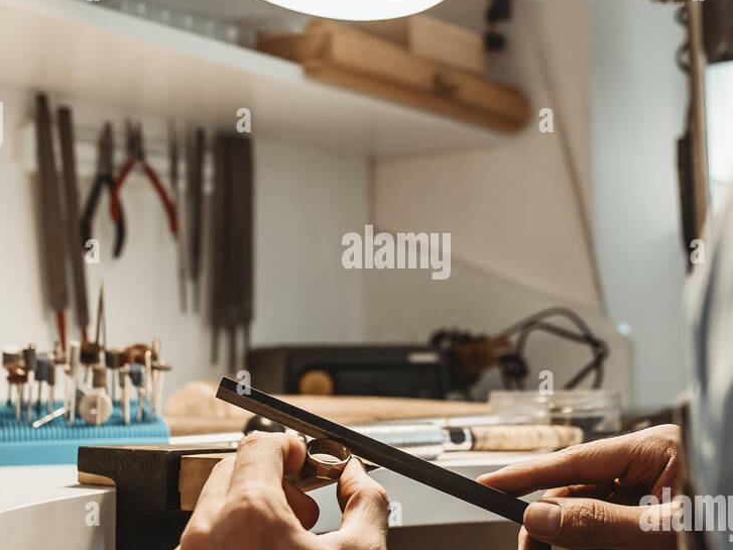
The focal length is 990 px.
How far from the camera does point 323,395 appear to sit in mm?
1685

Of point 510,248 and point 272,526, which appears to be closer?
point 272,526

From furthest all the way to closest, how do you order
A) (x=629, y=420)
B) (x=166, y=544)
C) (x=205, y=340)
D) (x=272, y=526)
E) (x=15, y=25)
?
(x=205, y=340) → (x=629, y=420) → (x=15, y=25) → (x=166, y=544) → (x=272, y=526)

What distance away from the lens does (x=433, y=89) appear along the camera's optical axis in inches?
71.6

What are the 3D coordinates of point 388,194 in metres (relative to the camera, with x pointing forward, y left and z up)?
(2.28, -0.05, 0.18)

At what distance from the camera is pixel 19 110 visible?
158cm

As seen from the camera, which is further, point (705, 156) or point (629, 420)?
point (705, 156)

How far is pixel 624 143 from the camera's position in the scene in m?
2.08

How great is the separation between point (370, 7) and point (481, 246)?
3.72ft

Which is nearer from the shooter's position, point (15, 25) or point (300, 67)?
point (15, 25)

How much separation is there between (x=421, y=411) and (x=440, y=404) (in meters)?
0.14

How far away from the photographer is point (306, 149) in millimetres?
2108

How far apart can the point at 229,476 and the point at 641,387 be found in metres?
1.55

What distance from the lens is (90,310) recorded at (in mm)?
1647

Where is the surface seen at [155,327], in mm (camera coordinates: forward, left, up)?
(1759, 372, -93)

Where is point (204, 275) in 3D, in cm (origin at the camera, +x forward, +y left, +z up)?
(186, 30, 0)

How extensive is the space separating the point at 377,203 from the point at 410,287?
0.22m

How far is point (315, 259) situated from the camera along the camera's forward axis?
211 centimetres

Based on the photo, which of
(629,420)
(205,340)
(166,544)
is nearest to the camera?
(166,544)

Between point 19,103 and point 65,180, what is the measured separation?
137 millimetres

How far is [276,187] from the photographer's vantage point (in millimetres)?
2019

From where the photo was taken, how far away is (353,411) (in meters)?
1.35

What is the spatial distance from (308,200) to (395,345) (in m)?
0.45
